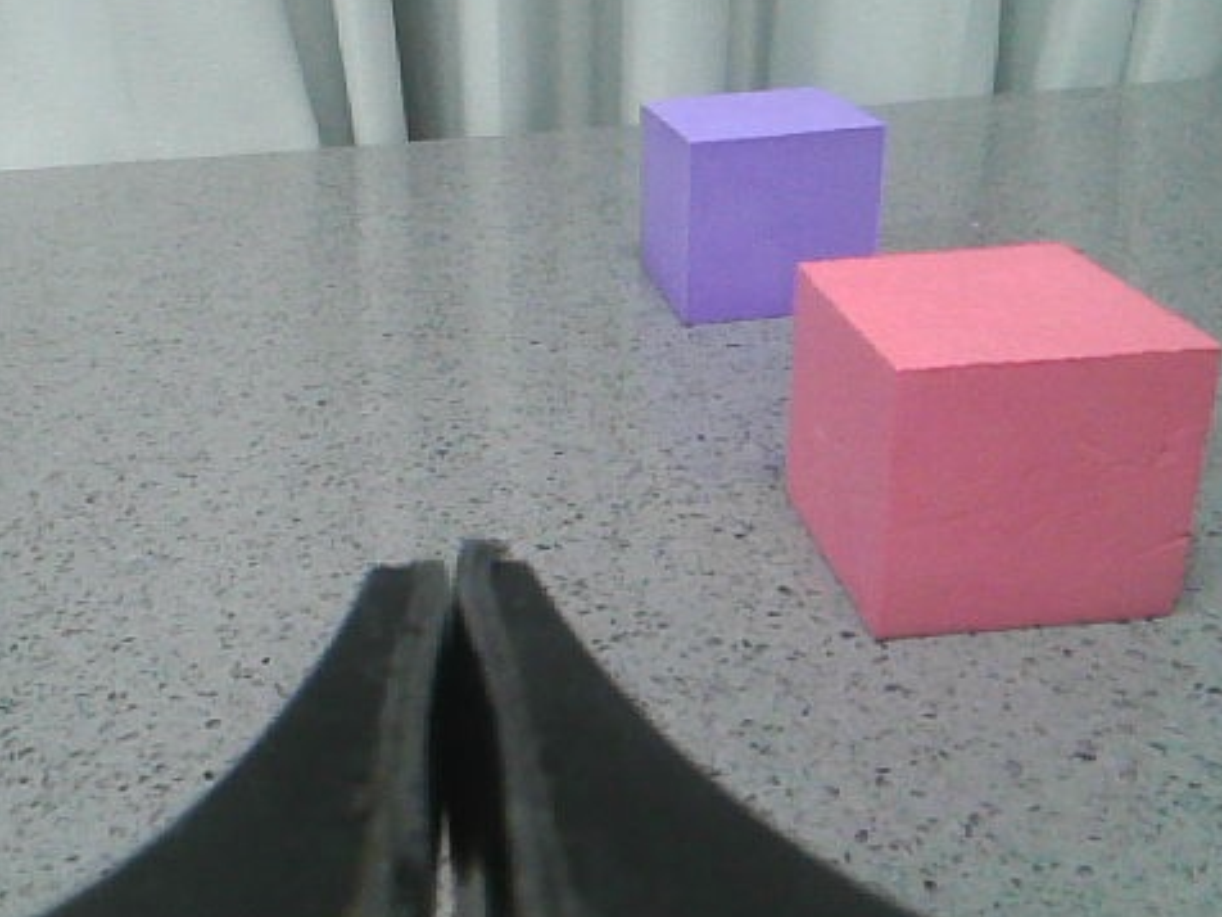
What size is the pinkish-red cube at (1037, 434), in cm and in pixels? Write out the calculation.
True size ≈ 8.3 cm
Endpoints: (789, 453), (1209, 422)
Apparent size = √((1209 − 789)² + (453 − 422)²) = 421 px
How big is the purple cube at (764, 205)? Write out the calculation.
True size ≈ 7.7 cm
Endpoints: (643, 205), (879, 205)
Apparent size = 879 − 643 = 236 px
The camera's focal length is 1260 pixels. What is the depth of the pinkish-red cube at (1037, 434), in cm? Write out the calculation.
Distance = focal length × true size ÷ apparent size = 1260 × 8.3 ÷ 421 = 24.8 cm
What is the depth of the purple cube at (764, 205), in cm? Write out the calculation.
Distance = focal length × true size ÷ apparent size = 1260 × 7.7 ÷ 236 = 41.1 cm
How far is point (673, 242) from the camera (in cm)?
40.6
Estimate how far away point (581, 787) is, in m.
0.077
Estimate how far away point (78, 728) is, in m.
0.240
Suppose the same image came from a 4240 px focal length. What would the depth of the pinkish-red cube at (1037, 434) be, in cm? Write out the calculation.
Distance = focal length × true size ÷ apparent size = 4240 × 8.3 ÷ 421 = 83.6 cm
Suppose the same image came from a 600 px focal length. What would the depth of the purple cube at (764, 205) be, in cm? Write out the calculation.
Distance = focal length × true size ÷ apparent size = 600 × 7.7 ÷ 236 = 19.6 cm
